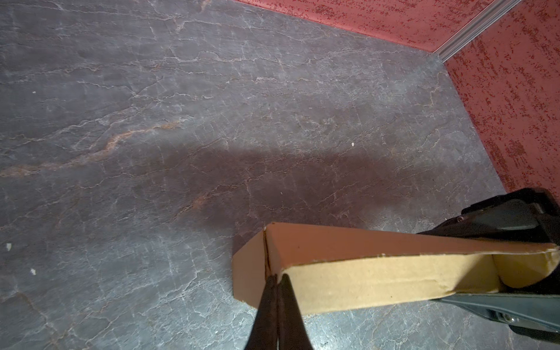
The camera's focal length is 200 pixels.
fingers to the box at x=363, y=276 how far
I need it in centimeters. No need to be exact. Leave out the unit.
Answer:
6
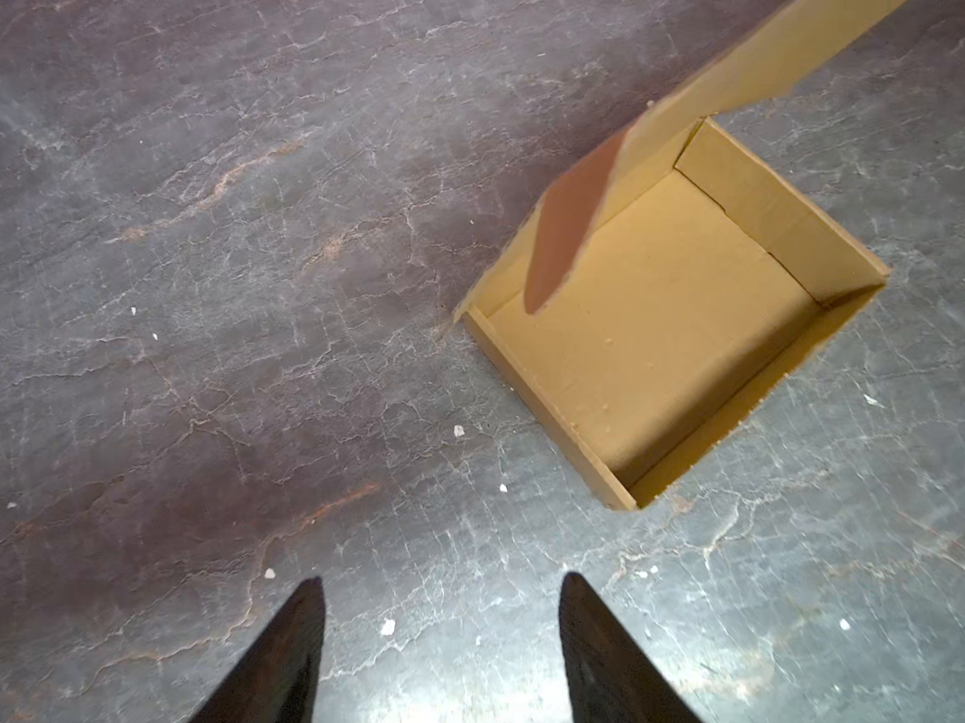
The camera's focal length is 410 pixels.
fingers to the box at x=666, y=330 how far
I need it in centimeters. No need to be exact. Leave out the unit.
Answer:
25
